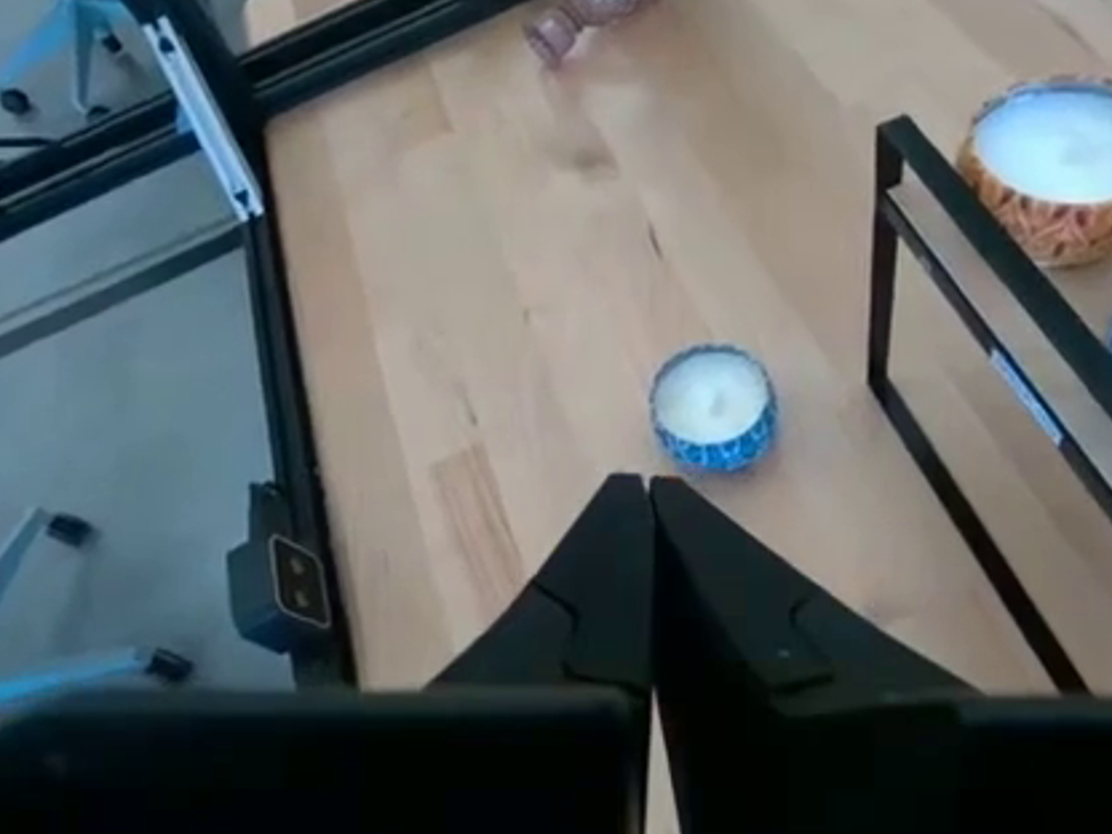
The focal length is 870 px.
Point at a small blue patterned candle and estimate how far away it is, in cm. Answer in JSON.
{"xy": [715, 399], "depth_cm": 43.1}
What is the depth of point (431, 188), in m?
0.61
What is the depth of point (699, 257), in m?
0.52
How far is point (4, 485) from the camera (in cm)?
171.7
